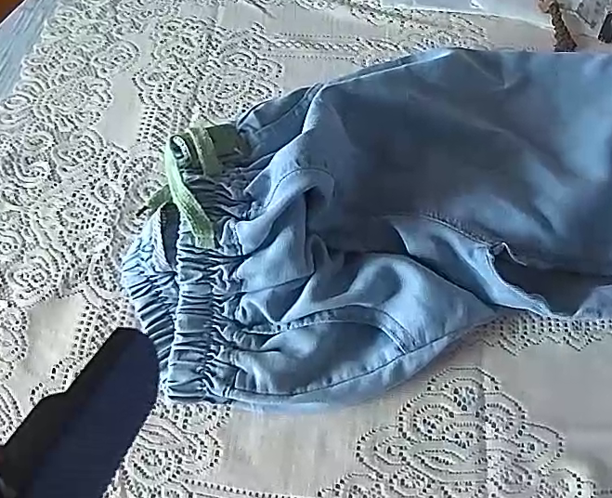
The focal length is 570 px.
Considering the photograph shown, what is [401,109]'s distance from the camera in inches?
16.89

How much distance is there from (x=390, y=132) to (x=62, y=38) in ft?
1.278

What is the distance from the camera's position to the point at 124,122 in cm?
49.3

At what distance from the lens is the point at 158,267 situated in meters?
0.368

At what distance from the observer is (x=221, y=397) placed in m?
0.349

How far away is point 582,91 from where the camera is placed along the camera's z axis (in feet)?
1.512

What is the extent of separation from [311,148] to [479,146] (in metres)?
0.152

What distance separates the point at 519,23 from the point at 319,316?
37.5 cm

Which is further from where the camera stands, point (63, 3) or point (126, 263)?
point (63, 3)

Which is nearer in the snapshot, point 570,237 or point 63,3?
point 570,237

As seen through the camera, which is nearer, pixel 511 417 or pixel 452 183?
pixel 511 417

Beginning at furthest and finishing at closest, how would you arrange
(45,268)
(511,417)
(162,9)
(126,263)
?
(162,9), (45,268), (126,263), (511,417)

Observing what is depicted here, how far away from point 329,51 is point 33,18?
0.371 meters

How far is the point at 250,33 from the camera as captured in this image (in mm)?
537

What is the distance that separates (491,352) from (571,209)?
119 millimetres

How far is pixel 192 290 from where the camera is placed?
1.224 feet

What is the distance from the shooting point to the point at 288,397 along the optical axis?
0.349 m

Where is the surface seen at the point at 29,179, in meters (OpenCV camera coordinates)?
(-0.251, -0.054, 0.470)

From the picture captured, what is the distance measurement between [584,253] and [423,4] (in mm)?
317

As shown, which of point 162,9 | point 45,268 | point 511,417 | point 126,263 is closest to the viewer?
point 511,417

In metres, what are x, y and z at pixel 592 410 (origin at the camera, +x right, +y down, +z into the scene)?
(0.187, 0.114, 0.338)

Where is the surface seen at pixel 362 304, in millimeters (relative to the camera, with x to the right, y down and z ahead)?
(36, 36, 365)

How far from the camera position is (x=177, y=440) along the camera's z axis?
0.356m
